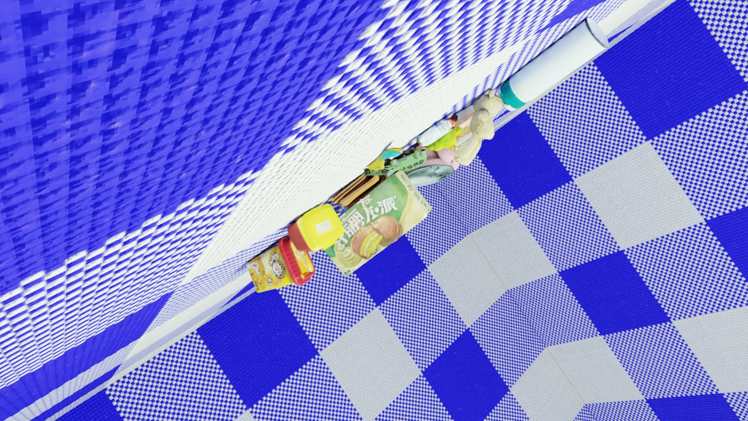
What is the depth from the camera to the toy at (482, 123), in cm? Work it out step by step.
Edges: (493, 91), (464, 165)
Real size across the line of sight ≈ 15.9 cm
Size in the image = √((493 − 464)² + (165 − 91)²) = 79 px
Focal length ≈ 540 px
Depth = focal length × real size ÷ size in the image = 540 × 15.9 ÷ 79 = 108.7 cm
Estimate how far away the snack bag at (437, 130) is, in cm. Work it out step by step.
Edges: (418, 144), (457, 115)
Real size across the line of sight ≈ 9.5 cm
Size in the image = √((457 − 418)² + (144 − 115)²) = 49 px
Depth = focal length × real size ÷ size in the image = 540 × 9.5 ÷ 49 = 104.7 cm
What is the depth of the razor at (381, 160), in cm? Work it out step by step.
Edges: (370, 175), (399, 147)
Real size across the line of sight ≈ 7.0 cm
Size in the image = √((399 − 370)² + (175 − 147)²) = 40 px
Depth = focal length × real size ÷ size in the image = 540 × 7.0 ÷ 40 = 94.5 cm
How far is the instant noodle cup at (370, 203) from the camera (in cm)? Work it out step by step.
Edges: (386, 179), (385, 246)
Real size across the line of sight ≈ 15.6 cm
Size in the image = √((386 − 385)² + (246 − 179)²) = 67 px
Depth = focal length × real size ÷ size in the image = 540 × 15.6 ÷ 67 = 125.7 cm
